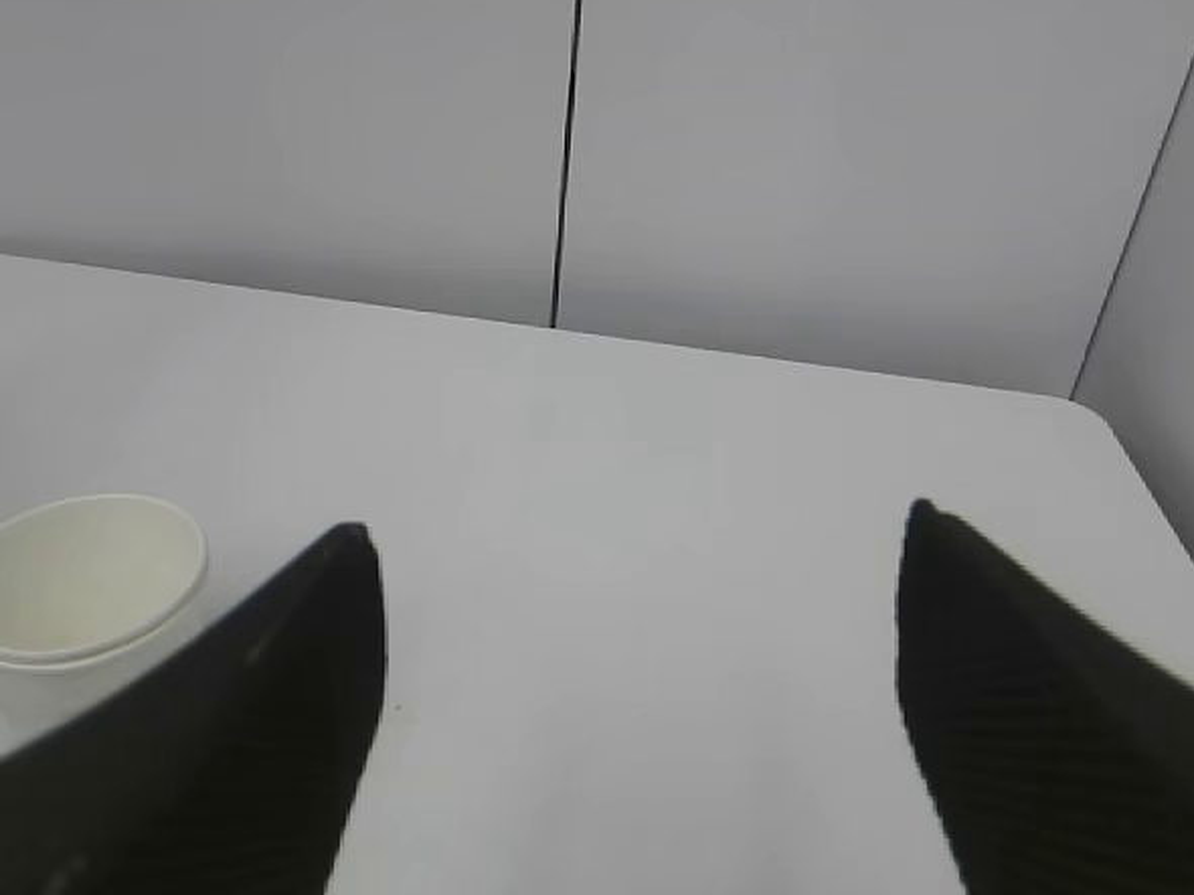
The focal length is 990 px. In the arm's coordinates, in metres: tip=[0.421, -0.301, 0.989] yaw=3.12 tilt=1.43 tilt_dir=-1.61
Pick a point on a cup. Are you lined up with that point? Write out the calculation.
Cup: pixel (102, 572)
Where the gripper would land if lowered vertically: below the picture
Gap right in the picture ≈ -0.163 m
Gap up in the picture ≈ 0.170 m
Picture right, in the arm's axes = (cos(yaw), sin(yaw)) = (cos(3.12), sin(3.12)) = (-1.000, 0.022)
Picture up, in the arm's axes = (-sin(yaw), cos(yaw)) = (-0.022, -1.000)
Move = gap right · picture right + gap up · picture up = -0.163 · (-1.000, 0.022) + 0.170 · (-0.022, -1.000) = (0.159, -0.174) m
New position = tip + move = (0.421, -0.301) + (0.159, -0.174) = (0.580, -0.475) m
Length of the move = √(0.159² + (-0.174)²) = 0.236 m
Lined up (within 0.02 m)? 0.236 ≥ 0.02, so no
